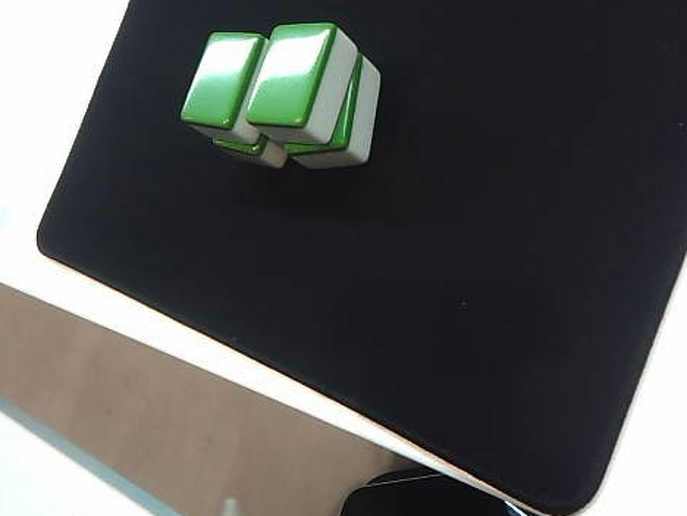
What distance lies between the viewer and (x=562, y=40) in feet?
0.843

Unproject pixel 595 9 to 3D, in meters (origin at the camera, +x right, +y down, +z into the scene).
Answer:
(0.092, -0.091, 0.253)

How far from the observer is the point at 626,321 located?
21.9 centimetres

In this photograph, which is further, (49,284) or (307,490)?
(307,490)

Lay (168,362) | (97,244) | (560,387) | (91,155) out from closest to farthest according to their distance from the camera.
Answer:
(560,387)
(97,244)
(91,155)
(168,362)

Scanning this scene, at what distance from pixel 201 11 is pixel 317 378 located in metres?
0.234

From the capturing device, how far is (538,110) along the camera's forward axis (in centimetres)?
25.5

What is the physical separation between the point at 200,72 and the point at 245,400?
893 mm

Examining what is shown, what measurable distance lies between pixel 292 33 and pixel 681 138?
0.150 m

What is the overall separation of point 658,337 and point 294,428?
901mm

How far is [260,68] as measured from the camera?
0.932 ft

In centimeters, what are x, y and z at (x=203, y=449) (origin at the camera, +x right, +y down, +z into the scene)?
(-24.5, 33.4, 115.1)

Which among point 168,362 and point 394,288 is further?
point 168,362

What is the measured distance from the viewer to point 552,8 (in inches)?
10.35

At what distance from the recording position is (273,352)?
29.3 centimetres

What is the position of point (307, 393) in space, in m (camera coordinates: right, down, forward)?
(-0.015, 0.057, 0.281)

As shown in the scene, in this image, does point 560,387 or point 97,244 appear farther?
point 97,244

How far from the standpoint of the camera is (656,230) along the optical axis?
0.221 meters

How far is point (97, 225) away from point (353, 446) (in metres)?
0.697

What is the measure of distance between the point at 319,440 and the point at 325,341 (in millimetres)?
793

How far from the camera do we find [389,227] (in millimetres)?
277

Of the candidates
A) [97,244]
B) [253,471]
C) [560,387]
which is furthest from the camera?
[253,471]

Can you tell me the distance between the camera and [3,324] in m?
1.594
